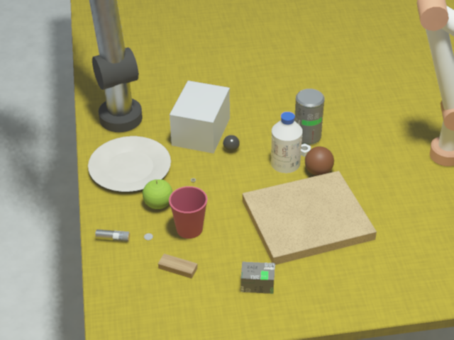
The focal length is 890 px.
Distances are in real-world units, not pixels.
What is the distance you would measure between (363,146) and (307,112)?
0.170 meters

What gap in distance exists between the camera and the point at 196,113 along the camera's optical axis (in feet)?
6.635

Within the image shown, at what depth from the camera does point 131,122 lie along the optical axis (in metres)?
2.109

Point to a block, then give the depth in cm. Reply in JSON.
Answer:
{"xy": [177, 265], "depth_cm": 178.7}

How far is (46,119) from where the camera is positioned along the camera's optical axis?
334.0 cm

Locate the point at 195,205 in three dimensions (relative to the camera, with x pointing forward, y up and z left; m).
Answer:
(1.874, -0.074, 0.067)

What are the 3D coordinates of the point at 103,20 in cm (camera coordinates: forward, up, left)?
(196.1, 33.1, 27.4)

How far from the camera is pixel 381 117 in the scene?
215.6 centimetres

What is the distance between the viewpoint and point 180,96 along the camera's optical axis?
207.0 cm

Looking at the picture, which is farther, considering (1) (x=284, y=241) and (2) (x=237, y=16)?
(2) (x=237, y=16)

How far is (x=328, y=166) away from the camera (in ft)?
6.448

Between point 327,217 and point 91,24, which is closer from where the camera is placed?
point 327,217

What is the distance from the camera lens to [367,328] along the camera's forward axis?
5.536 ft

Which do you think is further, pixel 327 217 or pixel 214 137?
pixel 214 137

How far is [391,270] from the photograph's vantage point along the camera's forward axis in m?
1.795

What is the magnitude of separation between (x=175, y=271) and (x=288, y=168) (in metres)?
0.386

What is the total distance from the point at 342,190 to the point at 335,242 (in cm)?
15.4

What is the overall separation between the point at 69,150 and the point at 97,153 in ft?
3.912
